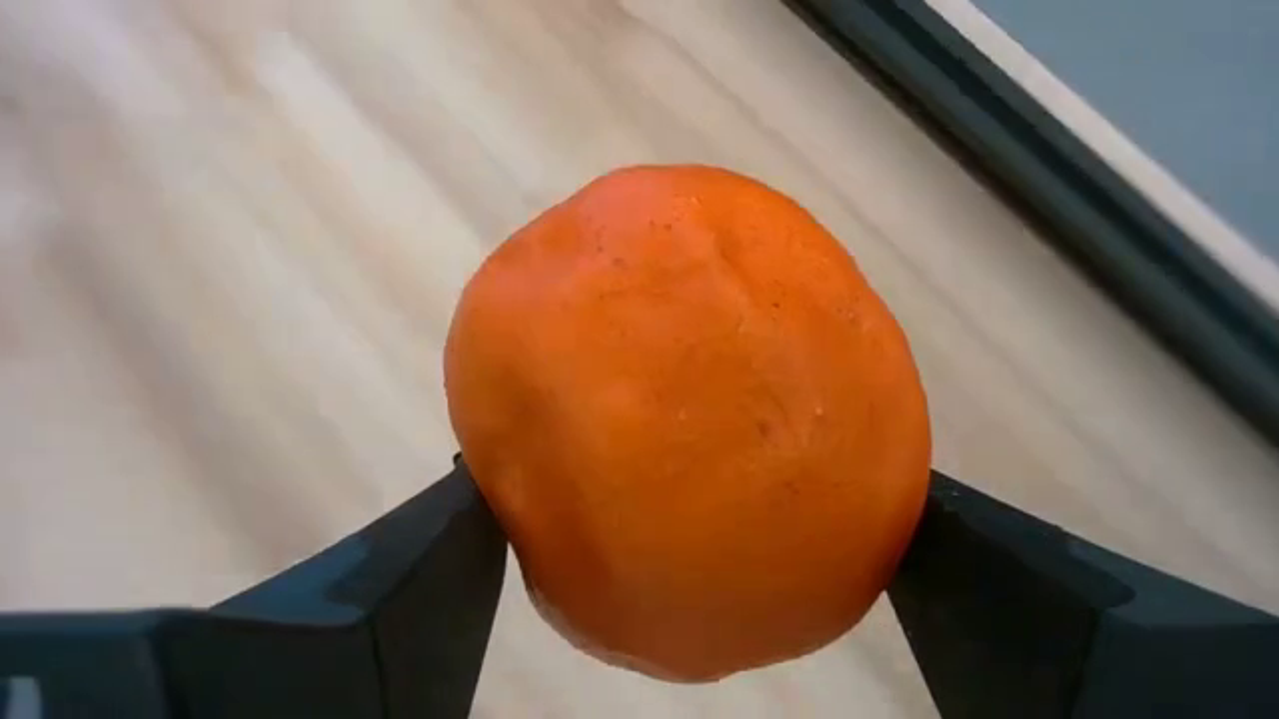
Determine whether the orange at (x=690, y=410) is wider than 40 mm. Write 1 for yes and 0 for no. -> 1
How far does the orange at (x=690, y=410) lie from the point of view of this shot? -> Around 73 mm.
